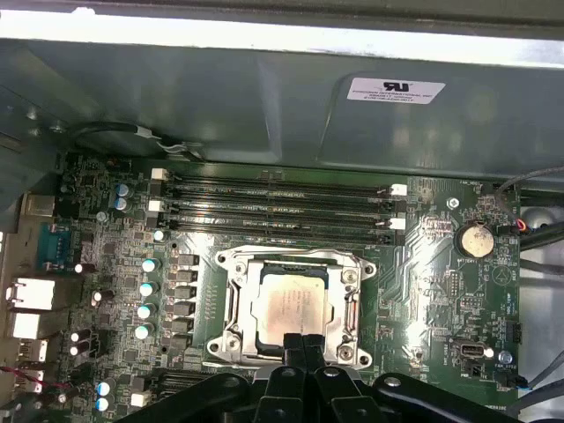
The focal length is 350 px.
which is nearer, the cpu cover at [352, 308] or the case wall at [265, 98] The case wall
